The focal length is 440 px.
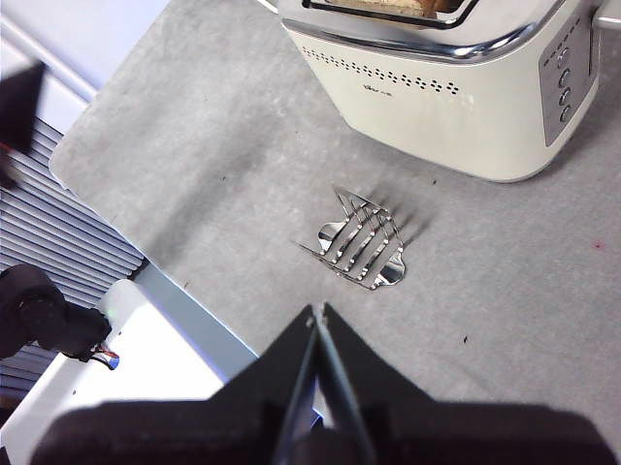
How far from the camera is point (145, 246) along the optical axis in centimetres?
62.8

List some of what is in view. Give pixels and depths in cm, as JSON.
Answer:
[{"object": "rack", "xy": [361, 245], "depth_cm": 46.3}]

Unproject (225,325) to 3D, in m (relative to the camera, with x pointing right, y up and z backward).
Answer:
(-0.106, -0.109, -0.503)

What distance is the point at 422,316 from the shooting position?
402 millimetres

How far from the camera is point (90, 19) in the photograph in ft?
4.09

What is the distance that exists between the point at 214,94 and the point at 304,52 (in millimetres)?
336

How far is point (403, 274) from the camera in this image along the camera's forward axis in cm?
42.8

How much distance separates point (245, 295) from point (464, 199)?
264mm

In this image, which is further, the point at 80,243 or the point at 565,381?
the point at 80,243

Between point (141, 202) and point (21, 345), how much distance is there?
26.6cm

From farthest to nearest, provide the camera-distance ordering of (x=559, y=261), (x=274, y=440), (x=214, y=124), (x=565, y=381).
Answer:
(x=214, y=124), (x=559, y=261), (x=565, y=381), (x=274, y=440)

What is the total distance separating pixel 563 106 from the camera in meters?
0.35

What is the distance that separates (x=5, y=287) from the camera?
1.476 ft

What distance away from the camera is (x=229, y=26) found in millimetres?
775

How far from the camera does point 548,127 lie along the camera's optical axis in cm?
35.0

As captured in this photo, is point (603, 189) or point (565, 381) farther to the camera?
point (603, 189)

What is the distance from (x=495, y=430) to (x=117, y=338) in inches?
23.81

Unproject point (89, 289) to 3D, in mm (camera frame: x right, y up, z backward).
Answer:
(-857, -218, -1650)
